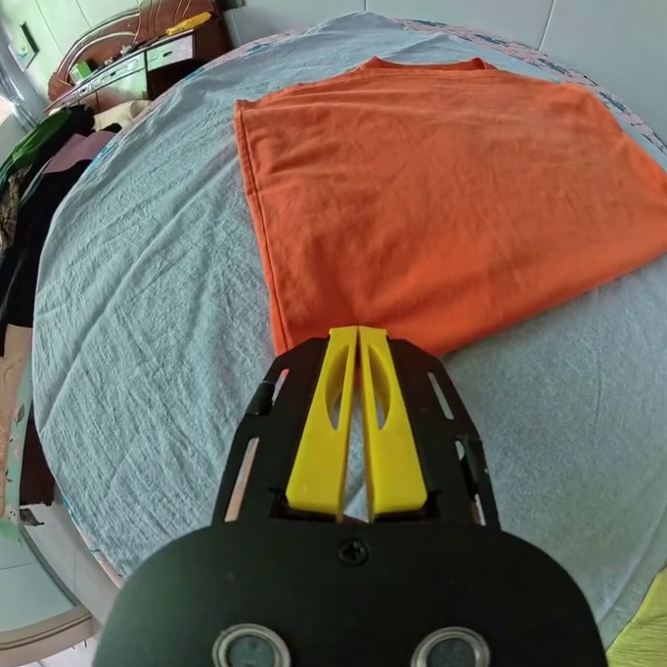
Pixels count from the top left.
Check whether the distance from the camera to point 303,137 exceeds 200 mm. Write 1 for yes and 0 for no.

1

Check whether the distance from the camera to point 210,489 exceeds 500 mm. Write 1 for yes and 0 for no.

0

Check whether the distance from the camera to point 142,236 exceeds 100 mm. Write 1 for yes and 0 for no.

1

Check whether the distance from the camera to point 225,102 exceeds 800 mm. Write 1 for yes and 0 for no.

0

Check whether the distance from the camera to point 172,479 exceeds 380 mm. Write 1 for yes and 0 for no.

0

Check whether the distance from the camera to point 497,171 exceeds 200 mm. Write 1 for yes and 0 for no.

1

